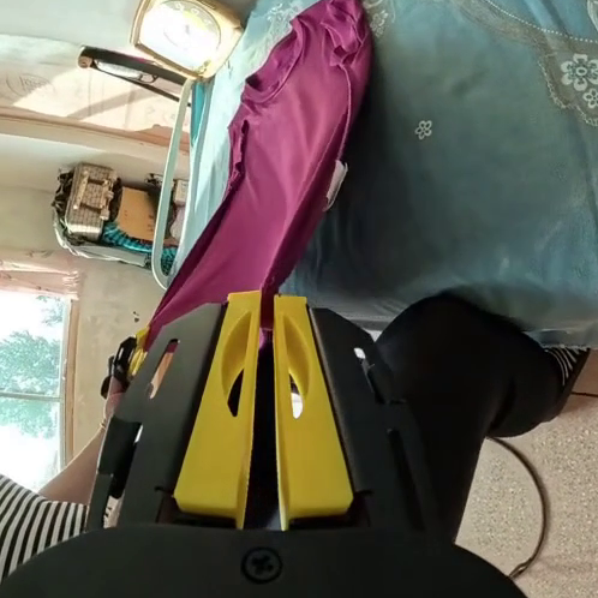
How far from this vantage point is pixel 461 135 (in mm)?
315

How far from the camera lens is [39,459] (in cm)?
276.2

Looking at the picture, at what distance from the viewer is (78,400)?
9.561 feet

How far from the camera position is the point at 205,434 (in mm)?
69

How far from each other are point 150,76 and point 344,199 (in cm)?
148.5

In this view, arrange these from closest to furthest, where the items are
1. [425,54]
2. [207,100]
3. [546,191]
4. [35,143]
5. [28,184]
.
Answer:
[546,191] → [425,54] → [207,100] → [35,143] → [28,184]

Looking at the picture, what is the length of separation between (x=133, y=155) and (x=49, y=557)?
2.720m

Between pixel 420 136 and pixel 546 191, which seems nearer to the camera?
pixel 546 191

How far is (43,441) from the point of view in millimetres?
2812

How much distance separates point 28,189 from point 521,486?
4041mm

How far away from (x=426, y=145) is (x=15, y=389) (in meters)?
4.036

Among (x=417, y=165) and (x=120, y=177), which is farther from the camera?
(x=120, y=177)

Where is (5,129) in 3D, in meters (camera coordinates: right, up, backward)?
(-2.032, 1.235, -1.620)

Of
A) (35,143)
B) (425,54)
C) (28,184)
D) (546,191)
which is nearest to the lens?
(546,191)

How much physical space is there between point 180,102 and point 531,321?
1463mm

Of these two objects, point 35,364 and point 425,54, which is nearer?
point 425,54

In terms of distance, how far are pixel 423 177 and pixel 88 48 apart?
1.676 m

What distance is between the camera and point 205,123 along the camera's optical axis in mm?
1200

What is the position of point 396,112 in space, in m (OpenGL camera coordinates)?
(0.133, 0.242, -0.398)

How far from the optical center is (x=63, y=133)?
1866 millimetres

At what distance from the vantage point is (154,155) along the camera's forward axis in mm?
2286

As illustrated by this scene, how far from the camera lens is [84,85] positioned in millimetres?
1453

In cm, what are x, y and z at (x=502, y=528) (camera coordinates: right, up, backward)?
(54.9, -58.5, -67.8)
